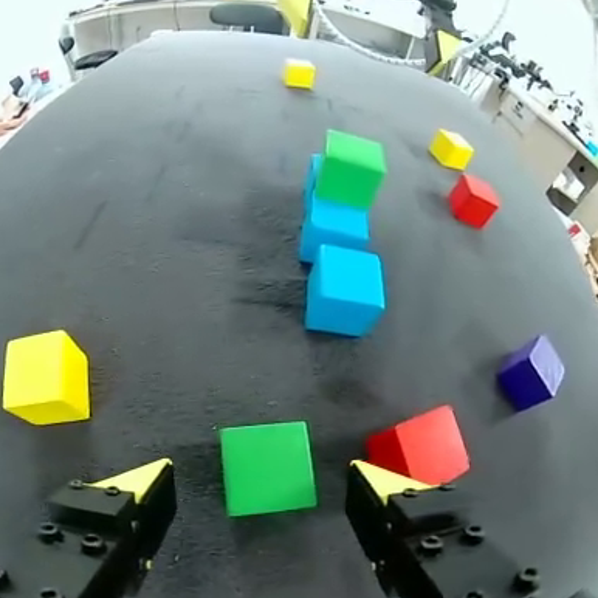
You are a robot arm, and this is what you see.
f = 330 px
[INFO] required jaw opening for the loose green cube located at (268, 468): 1.2 in
